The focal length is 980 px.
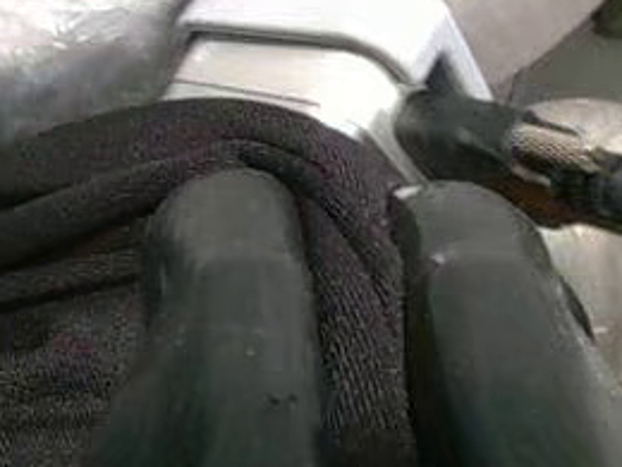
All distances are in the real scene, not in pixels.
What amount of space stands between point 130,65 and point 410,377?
8.5 cm

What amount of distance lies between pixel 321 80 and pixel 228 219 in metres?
0.040

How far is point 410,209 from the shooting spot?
7.9 cm

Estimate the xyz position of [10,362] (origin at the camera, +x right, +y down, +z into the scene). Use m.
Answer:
(-0.033, 0.014, 0.107)

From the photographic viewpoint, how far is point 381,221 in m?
0.086

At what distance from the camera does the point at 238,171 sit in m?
0.088

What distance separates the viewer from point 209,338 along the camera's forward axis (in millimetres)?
68

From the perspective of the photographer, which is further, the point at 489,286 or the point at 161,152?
the point at 161,152

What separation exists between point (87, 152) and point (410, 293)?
5.2 cm

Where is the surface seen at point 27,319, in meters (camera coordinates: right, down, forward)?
(-0.032, 0.010, 0.110)

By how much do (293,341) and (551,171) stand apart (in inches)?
2.18

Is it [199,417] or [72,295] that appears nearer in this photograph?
[199,417]

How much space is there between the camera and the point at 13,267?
11.2 cm

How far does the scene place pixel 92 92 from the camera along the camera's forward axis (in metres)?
0.145

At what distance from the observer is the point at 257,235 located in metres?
0.078

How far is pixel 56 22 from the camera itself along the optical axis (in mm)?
136

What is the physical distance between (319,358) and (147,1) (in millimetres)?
81

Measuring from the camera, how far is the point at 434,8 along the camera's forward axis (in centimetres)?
12.2

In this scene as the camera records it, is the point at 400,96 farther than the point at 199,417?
Yes

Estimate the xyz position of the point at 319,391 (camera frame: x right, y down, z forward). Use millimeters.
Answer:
(0, 10, 66)

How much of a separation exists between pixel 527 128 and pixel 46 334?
0.060 metres
